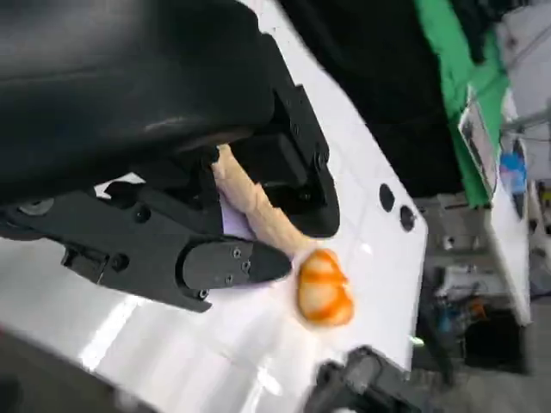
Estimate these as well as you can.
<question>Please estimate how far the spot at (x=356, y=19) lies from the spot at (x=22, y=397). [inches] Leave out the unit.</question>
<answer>43.9</answer>
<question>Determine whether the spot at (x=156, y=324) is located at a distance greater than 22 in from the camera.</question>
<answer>No.</answer>
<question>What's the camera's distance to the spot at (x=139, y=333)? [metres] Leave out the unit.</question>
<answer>0.290</answer>
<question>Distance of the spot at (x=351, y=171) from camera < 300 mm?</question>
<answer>No.</answer>
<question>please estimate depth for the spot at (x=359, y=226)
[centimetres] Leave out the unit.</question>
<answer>57.7</answer>
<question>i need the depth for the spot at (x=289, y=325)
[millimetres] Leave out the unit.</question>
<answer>421</answer>
